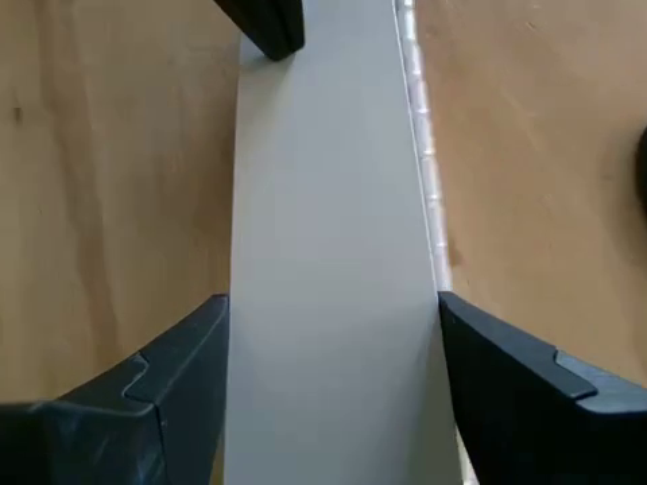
Operator: Range to the flat white cover strip at x=330, y=229?
a) 10.6 cm b) 6.6 cm c) 27.6 cm d) 17.1 cm
Robot: a) 10.6 cm
Operator: What's the as-the-crow-flies distance from the surface at x=163, y=34 to the flat white cover strip at x=330, y=229?
a) 34.1 cm b) 15.5 cm c) 7.0 cm
Robot: b) 15.5 cm
Operator: If I'm looking through this camera, how far away is the surface at x=345, y=251?
a) 10.4 cm b) 4.2 cm c) 16.4 cm d) 6.6 cm
Robot: a) 10.4 cm
Operator: Tell me the distance from the viewpoint to the surface at x=53, y=305.
a) 16.1 cm b) 29.2 cm
Robot: a) 16.1 cm
